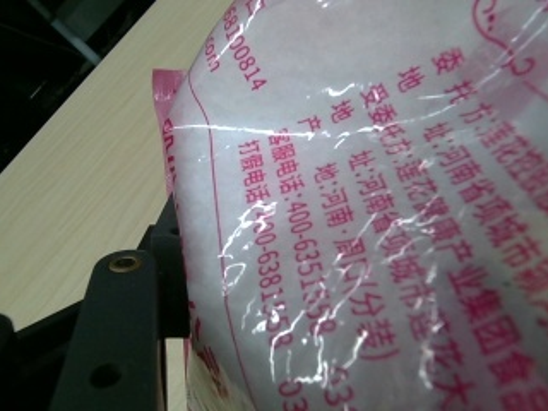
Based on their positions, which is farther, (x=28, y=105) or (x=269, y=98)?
(x=28, y=105)

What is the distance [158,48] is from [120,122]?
0.09m

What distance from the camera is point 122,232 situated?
281mm

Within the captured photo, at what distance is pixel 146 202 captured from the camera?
11.17 inches

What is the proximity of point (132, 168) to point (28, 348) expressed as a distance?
267 mm

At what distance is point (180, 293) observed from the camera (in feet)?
0.26

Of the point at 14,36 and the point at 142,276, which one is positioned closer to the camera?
the point at 142,276

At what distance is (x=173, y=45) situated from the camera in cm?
37.3

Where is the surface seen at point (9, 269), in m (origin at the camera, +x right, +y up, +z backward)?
(-0.243, -0.059, -0.325)

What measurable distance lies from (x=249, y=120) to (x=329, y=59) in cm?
2.3

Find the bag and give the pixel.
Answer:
(403, 213)

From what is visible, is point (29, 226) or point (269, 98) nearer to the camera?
point (269, 98)

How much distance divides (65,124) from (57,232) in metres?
0.15

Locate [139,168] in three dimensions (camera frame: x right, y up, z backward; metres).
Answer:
(-0.113, 0.031, -0.307)

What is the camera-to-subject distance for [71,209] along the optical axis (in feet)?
1.06

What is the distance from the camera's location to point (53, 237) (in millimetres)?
317

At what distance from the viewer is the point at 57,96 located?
1.82 metres

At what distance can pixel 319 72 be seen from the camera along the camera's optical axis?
8.5cm
